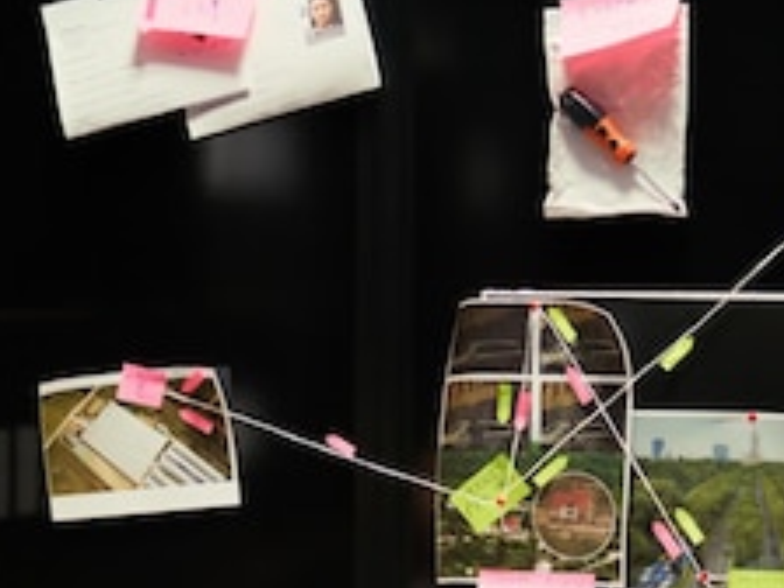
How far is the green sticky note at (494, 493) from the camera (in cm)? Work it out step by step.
Opposite edges: (462, 519), (520, 472)
Physical size ~ 8.1 cm
Size in the image = sqrt((520 - 462)**2 + (519 - 472)**2) = 75 px
Focal length ~ 2850 px
Depth = focal length * physical size / size in the image = 2850 * 8.1 / 75 = 307.8 cm
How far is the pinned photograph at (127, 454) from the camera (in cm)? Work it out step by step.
Opposite edges: (40, 451), (234, 435)
Physical size ~ 21.2 cm
Size in the image = sqrt((234 - 40)**2 + (451 - 435)**2) = 195 px
Depth = focal length * physical size / size in the image = 2850 * 21.2 / 195 = 309.8 cm
